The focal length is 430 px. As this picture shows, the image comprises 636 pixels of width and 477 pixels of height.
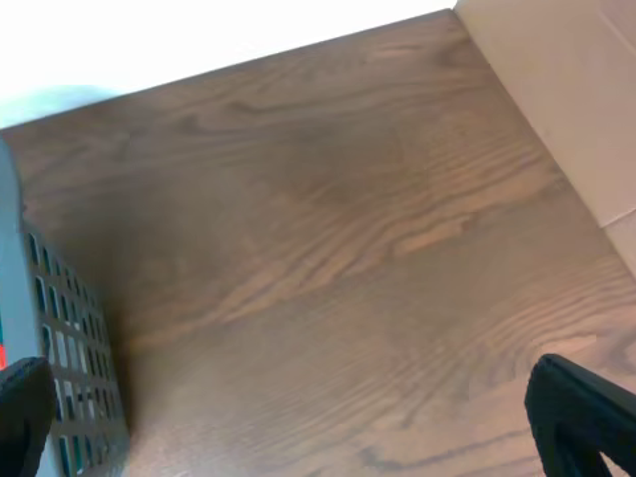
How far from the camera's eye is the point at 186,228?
53.2cm

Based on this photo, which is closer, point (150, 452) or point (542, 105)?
point (150, 452)

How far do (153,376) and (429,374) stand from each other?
31.1 centimetres

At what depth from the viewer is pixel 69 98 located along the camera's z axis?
56.4 centimetres

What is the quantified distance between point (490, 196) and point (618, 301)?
198 millimetres

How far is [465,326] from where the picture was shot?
52.0cm

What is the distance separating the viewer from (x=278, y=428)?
1.509ft

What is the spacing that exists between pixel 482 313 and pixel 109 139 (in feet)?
1.748

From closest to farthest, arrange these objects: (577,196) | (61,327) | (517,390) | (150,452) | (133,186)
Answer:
(61,327) → (150,452) → (517,390) → (133,186) → (577,196)

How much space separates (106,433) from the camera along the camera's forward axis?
0.360m

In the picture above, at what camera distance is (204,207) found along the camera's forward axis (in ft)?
1.786

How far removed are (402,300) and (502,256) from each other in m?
0.147

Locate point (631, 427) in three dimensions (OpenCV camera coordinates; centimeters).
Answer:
(5.0, 3.0, 7.2)

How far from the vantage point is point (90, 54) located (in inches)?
20.31

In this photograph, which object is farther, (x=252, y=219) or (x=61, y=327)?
(x=252, y=219)

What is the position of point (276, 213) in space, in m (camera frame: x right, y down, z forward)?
(-0.054, -0.031, 0.549)

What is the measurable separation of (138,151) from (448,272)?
43.3 centimetres

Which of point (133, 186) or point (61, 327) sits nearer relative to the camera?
point (61, 327)

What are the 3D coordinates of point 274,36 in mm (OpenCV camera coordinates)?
(-63, -291, 614)

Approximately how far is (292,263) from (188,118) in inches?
10.00

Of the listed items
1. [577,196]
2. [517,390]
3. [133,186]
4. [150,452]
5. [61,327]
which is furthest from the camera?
[577,196]

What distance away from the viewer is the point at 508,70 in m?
0.643

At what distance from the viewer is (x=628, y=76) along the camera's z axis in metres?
0.488
